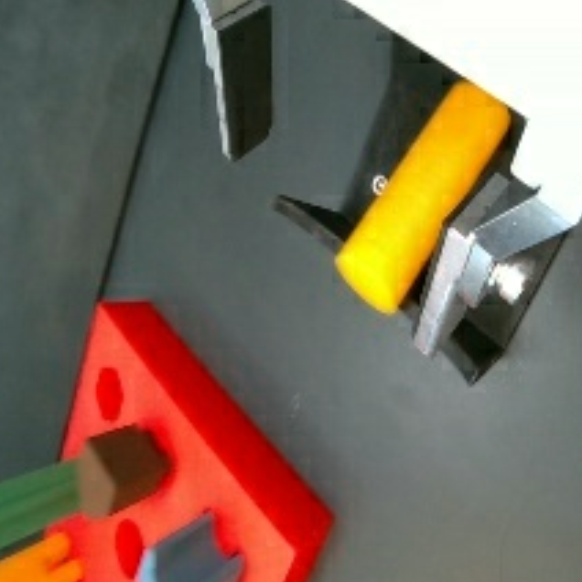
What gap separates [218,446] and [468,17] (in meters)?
0.267

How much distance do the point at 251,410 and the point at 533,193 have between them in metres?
0.271

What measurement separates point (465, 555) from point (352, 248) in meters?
0.158

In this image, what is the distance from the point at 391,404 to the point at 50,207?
0.337 metres

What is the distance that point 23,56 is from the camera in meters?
0.363

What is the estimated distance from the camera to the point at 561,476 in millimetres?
218

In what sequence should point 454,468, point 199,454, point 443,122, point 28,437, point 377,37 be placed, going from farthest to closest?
point 28,437 > point 199,454 > point 377,37 > point 454,468 > point 443,122

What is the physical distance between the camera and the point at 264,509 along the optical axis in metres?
0.271

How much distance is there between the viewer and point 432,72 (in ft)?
0.785

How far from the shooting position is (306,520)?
280mm

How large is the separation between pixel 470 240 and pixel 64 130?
0.386 meters

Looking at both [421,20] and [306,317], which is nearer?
[421,20]

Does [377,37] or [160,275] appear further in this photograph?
[160,275]

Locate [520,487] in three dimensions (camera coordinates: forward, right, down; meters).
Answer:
(0.229, 0.126, 0.081)

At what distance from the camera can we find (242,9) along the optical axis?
0.416 feet

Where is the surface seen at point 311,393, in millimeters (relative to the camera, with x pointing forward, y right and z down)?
(305, 15, 55)

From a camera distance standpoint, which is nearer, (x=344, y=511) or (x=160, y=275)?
(x=344, y=511)

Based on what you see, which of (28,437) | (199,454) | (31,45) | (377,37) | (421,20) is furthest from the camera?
(28,437)

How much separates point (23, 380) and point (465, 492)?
1.438 ft

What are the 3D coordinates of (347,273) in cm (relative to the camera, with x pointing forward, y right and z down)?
(20.9, 2.7, -0.6)

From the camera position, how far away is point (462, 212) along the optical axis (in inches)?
4.27

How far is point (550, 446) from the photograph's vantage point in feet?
0.726

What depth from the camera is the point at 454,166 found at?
203 mm
